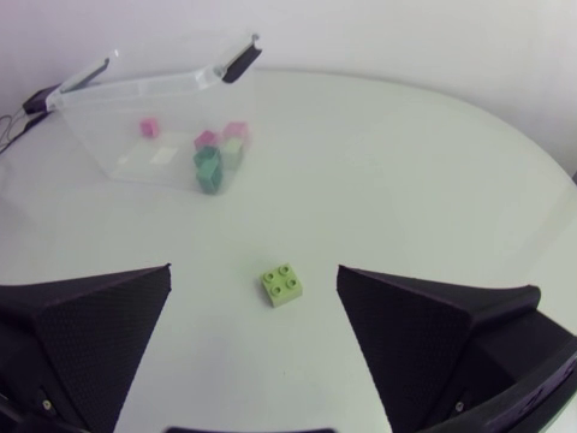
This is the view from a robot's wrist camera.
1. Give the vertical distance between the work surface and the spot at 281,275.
2.0 cm
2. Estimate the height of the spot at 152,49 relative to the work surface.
16.2 cm
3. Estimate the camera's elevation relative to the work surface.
26.2 cm
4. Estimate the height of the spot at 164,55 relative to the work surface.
14.8 cm
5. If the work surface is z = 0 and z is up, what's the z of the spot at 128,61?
15.0 cm
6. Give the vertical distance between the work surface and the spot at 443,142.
0.0 cm
